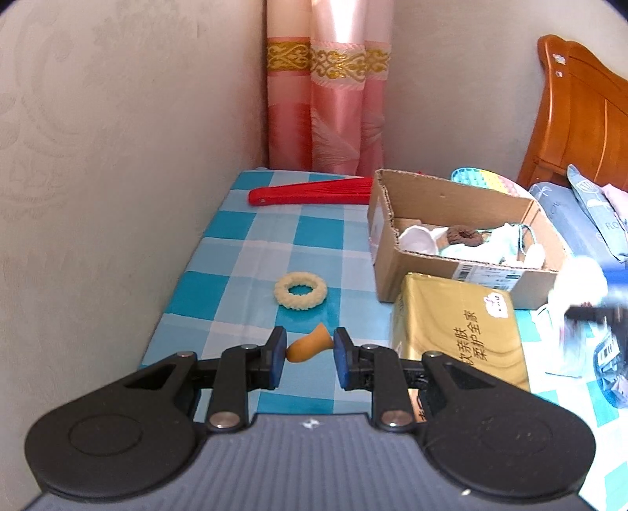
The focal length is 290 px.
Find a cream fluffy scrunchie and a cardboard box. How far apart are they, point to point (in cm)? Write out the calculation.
Cream fluffy scrunchie: pixel (299, 302), depth ≈ 25.6 cm
Cardboard box: pixel (404, 199), depth ≈ 33.1 cm
Offset across the image ≈ 16.4 cm
Depth offset = 33.1 - 25.6 = 7.5 cm
Distance = sqrt(offset across the image^2 + depth offset^2) = sqrt(16.4^2 + 7.5^2) = 18.0 cm
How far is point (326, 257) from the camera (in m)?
0.313
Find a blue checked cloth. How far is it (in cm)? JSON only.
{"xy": [223, 304], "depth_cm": 26.3}
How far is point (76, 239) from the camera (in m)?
0.136
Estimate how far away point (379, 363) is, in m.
0.090
